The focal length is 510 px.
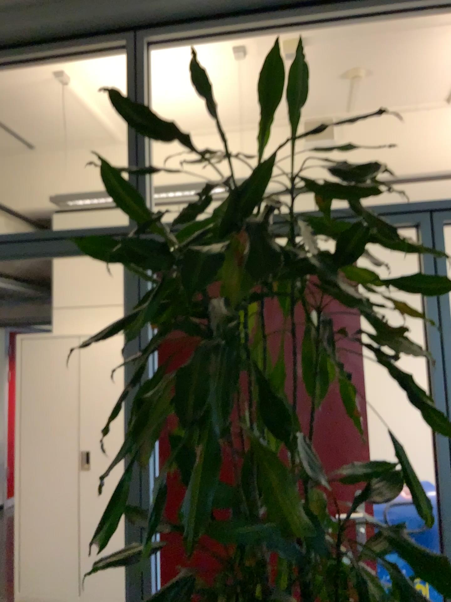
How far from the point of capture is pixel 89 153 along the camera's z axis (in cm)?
424

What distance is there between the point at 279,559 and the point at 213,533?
172mm

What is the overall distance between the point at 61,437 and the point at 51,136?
239 cm

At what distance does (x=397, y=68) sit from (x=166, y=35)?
2.02 meters

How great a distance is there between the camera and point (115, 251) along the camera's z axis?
104cm

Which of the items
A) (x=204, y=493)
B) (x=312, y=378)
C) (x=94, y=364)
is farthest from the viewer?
(x=94, y=364)

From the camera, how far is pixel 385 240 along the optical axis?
1013mm

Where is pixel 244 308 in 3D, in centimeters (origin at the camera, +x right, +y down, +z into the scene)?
(4, 3, 101)

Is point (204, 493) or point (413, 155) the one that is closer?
point (204, 493)

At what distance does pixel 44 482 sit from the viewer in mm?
3617

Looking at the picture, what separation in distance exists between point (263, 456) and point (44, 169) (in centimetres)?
424

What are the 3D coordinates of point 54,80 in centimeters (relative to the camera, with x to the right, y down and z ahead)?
(-116, -145, 343)

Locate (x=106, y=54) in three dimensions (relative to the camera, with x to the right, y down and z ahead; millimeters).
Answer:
(-506, -1022, 2150)

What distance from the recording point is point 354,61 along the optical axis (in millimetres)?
3330

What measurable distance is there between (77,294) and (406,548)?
12.4 feet

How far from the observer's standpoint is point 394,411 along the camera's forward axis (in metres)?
3.70

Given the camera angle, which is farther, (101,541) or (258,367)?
(258,367)

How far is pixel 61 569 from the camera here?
11.5 ft

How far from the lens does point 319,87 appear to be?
3.57 meters

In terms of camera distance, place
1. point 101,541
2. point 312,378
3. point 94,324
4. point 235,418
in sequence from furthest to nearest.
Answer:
point 94,324
point 312,378
point 235,418
point 101,541

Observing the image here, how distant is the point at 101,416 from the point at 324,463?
1974mm

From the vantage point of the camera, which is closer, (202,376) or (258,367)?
(202,376)

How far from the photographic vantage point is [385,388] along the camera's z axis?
12.4ft
